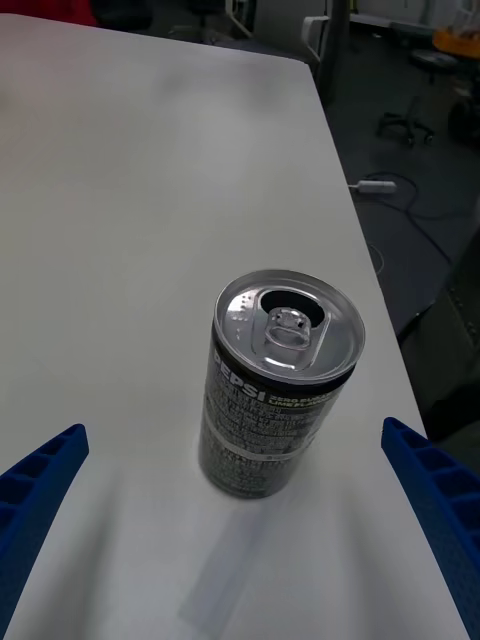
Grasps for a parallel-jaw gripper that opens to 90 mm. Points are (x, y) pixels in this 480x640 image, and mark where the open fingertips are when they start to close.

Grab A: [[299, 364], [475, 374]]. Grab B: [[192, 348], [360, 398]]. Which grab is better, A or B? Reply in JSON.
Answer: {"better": "B", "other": "finger_hits_object"}

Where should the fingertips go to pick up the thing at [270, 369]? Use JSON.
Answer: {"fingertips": [[187, 341], [368, 399]]}

